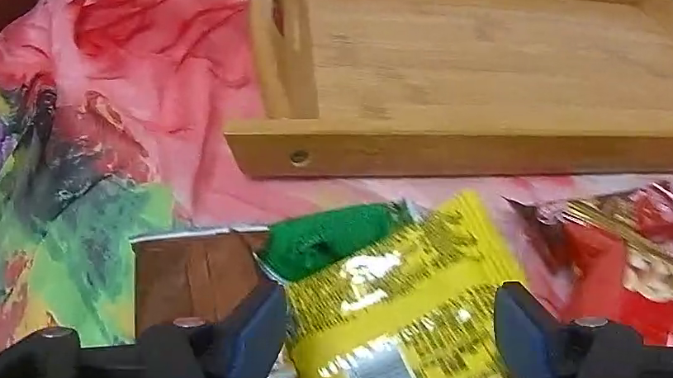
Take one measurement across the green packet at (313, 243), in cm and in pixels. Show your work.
Actual size ≈ 5.8 cm
Opposite edges: (259, 259), (412, 216)
Size in pixels = √((412 - 259)² + (259 - 216)²) = 159 px
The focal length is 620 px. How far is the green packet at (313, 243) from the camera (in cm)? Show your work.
Depth = focal length · actual size / size in pixels = 620 · 5.8 / 159 = 22.6 cm
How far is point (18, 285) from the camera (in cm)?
19.9
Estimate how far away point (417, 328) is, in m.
0.18
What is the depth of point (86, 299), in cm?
20.3
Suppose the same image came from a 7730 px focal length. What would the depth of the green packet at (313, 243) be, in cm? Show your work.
Depth = focal length · actual size / size in pixels = 7730 · 5.8 / 159 = 282.0 cm
